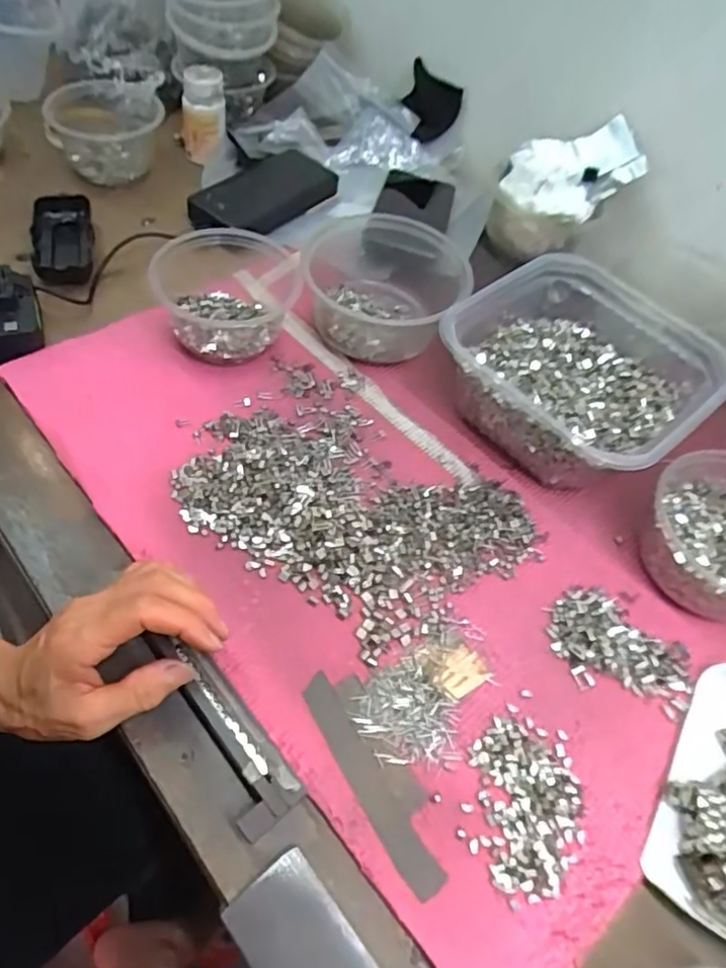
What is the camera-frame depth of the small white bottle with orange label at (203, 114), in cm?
67.5
